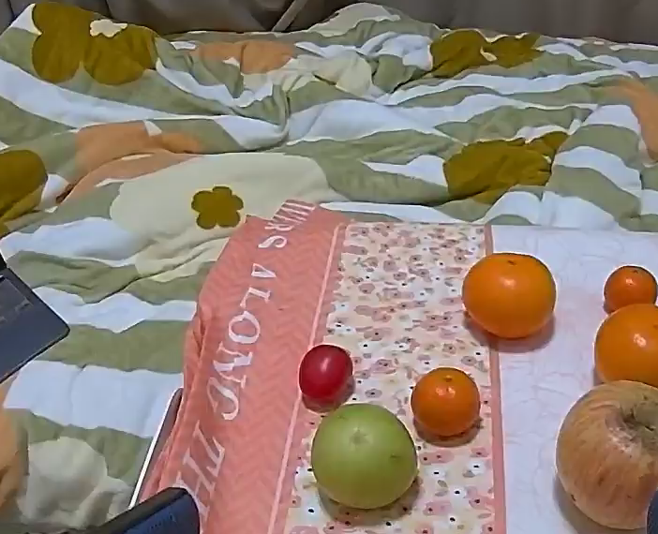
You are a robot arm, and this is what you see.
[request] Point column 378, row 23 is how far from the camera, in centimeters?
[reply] 137.3cm.
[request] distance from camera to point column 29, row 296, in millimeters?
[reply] 830mm.
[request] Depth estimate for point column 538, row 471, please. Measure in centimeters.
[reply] 34.1cm.
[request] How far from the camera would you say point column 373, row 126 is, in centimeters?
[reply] 103.5cm.
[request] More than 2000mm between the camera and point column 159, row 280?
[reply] No.
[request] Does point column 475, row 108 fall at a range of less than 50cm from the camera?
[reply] No.
